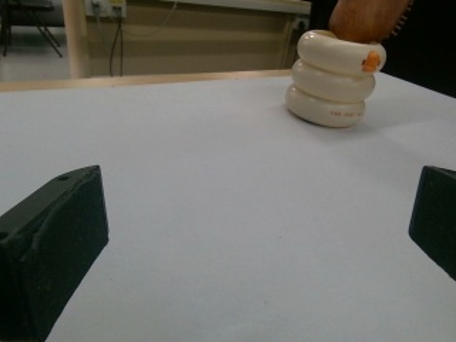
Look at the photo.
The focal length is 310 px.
Prompt: Quick one: is the cream holder at [337, 66] under 4 centimetres wide?
Response: no

Prompt: From this vantage point, how far off is the cream holder at [337, 66]? Measure in centimetres. Roughly is fine. Spell it out.
Response: thirty-four centimetres

